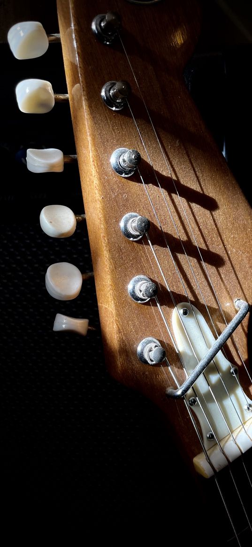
Estimate the camera's range to the tuning peg at [29, 40]. A rough figure will do. Say it as you would aloud.
one hundred eighty-six millimetres

How far does the camera sit from the guitar string at [189, 340]? A rough figure will do. Say it as you would aloud.
two hundred six millimetres

Where along the depth axis is the pearl tuner knob at [36, 96], counting from the camera? A rough figure will do. Say it as you would aloud.
one hundred eighty-nine millimetres

